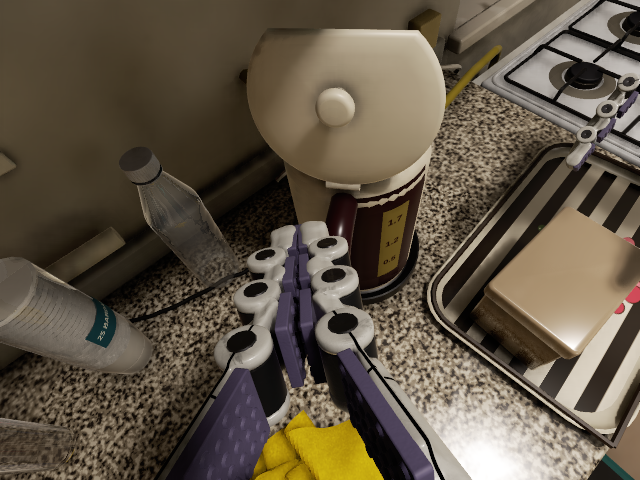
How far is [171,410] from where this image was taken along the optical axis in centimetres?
44.3

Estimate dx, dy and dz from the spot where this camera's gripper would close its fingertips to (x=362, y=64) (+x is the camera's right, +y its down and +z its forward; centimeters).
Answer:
(3.2, -11.2, 6.2)

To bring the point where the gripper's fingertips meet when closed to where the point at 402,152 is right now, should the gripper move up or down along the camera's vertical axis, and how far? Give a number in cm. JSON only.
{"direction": "up", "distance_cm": 7.1}

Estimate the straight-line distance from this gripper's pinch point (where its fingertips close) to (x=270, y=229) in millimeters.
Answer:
423

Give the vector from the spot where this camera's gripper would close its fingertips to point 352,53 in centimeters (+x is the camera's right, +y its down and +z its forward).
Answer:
(2.6, -11.7, 5.9)

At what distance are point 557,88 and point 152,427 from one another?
0.867 m

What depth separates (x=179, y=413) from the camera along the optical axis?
0.440 metres

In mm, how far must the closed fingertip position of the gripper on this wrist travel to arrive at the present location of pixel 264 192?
472

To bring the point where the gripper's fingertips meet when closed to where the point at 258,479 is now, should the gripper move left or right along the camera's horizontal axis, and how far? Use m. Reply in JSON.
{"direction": "left", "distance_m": 0.056}

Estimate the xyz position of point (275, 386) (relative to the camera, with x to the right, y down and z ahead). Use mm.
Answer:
(-11, 38, 93)

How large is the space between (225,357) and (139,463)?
442mm

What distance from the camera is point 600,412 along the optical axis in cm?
39.6

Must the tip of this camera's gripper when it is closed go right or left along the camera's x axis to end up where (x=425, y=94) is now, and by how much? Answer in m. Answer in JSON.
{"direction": "right", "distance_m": 0.071}

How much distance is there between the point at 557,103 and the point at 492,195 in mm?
258

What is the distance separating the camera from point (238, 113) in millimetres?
503

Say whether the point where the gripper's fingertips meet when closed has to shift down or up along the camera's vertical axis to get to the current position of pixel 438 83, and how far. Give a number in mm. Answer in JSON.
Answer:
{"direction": "up", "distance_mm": 103}

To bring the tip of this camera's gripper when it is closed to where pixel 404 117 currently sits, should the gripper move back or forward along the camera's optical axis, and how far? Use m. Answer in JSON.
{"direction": "forward", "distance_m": 0.082}

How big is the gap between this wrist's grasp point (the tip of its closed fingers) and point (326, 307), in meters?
0.050

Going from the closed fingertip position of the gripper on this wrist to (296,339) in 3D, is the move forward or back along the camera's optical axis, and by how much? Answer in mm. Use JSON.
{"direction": "back", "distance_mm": 48}

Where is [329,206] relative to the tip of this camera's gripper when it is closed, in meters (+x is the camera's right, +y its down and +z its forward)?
(0.015, -0.038, 0.160)
